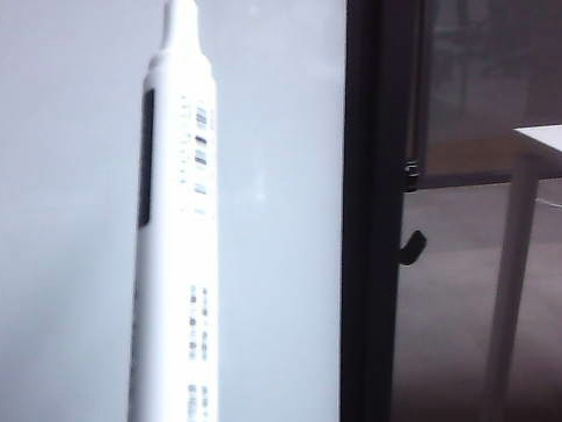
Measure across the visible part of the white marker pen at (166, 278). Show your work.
Real size ≈ 1.3 cm
Edge pixels: (136, 278), (217, 278)
Size in pixels = 217 - 136 = 81 px
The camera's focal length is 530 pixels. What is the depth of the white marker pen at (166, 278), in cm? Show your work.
Depth = focal length × real size / size in pixels = 530 × 1.3 / 81 = 8.5 cm
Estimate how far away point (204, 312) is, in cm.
8.4
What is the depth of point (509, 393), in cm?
147.1
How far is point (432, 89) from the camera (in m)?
2.78
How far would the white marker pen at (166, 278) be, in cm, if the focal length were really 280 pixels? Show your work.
Depth = focal length × real size / size in pixels = 280 × 1.3 / 81 = 4.5 cm
